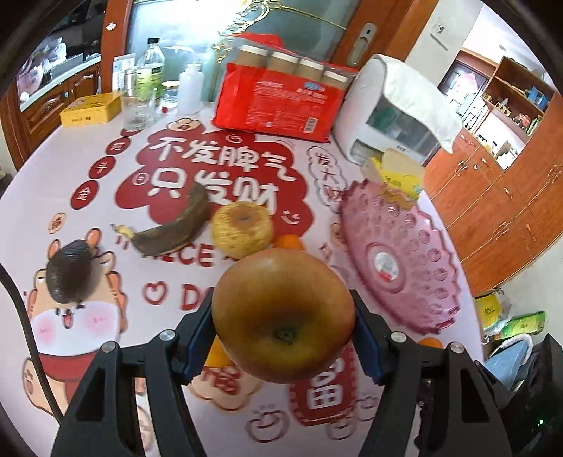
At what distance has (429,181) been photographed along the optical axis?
1762 millimetres

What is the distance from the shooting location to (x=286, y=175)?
394mm

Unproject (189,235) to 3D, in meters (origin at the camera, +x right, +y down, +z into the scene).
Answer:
(-0.107, -0.004, 0.241)

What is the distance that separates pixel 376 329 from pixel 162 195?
31.4cm

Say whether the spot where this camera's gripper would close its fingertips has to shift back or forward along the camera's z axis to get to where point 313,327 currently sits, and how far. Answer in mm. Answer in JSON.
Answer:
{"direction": "back", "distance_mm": 57}

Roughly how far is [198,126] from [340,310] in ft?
1.569

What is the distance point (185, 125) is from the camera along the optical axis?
0.401 m

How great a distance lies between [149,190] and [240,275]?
29.0 cm

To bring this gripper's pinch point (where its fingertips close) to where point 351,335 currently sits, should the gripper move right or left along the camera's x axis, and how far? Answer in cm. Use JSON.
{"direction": "right", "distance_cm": 3.2}

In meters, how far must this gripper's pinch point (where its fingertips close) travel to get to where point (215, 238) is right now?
0.131

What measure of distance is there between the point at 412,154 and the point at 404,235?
243 mm

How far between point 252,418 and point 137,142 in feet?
1.589

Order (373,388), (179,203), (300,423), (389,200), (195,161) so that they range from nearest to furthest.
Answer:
1. (300,423)
2. (373,388)
3. (179,203)
4. (195,161)
5. (389,200)

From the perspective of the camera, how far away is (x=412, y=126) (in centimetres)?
40.9

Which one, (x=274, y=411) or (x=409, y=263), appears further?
(x=409, y=263)

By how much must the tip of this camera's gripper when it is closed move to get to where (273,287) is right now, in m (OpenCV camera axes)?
(-0.002, -0.018, -0.059)

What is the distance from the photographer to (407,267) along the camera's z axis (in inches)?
13.89

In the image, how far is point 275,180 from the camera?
0.375 metres

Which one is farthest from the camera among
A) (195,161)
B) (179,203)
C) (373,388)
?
(195,161)

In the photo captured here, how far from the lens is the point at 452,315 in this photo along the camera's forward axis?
23.6 cm

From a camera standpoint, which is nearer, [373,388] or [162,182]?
[373,388]

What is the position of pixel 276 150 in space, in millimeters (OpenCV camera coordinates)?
(-9, -185, 432)

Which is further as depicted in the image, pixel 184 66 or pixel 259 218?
pixel 184 66

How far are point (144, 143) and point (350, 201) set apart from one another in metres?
0.397

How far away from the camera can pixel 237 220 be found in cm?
22.9

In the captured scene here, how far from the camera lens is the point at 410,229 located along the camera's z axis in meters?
0.373

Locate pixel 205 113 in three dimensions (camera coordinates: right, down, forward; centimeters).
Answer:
(-18.6, -31.0, 45.0)
